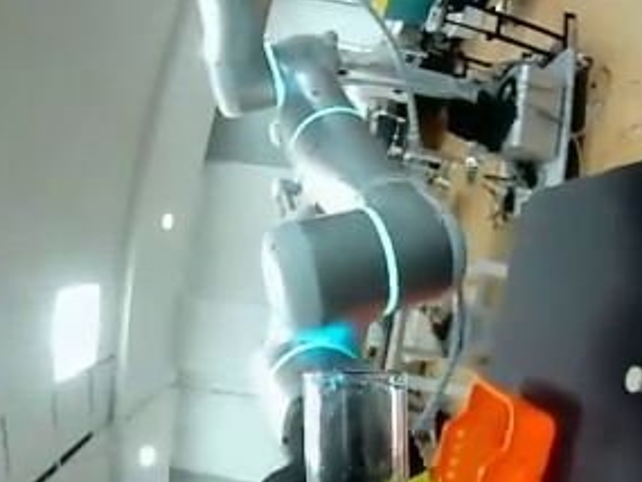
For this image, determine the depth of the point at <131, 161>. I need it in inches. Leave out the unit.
143.1
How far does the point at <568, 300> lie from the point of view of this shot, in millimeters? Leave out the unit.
515
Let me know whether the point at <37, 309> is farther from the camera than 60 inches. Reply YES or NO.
YES.
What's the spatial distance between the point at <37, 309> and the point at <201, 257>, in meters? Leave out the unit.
2.920
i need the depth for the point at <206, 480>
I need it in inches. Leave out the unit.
202.4
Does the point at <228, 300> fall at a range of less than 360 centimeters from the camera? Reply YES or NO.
NO.
